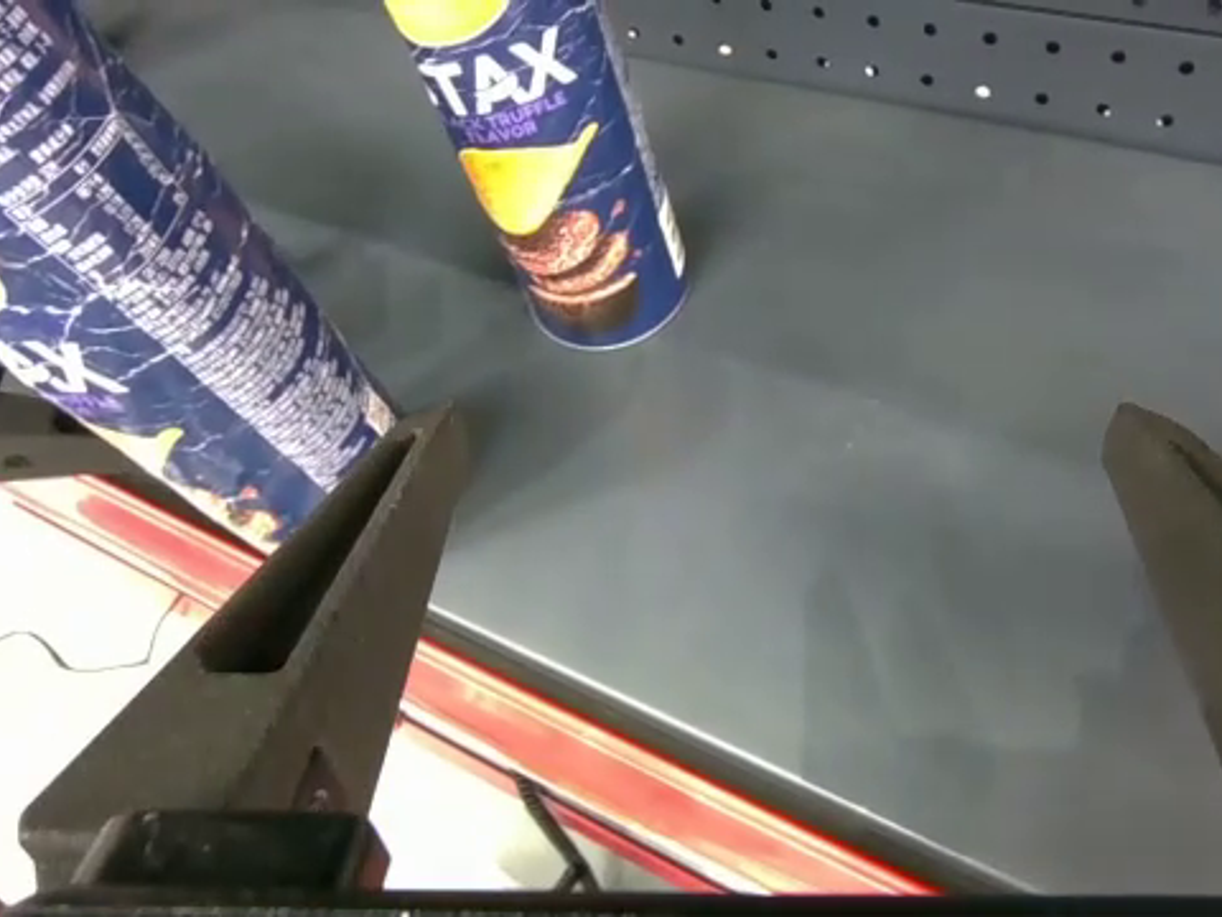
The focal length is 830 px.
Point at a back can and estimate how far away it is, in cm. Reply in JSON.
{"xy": [520, 62], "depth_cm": 22.0}
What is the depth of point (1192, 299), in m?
0.303
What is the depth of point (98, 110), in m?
0.148
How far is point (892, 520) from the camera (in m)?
0.272
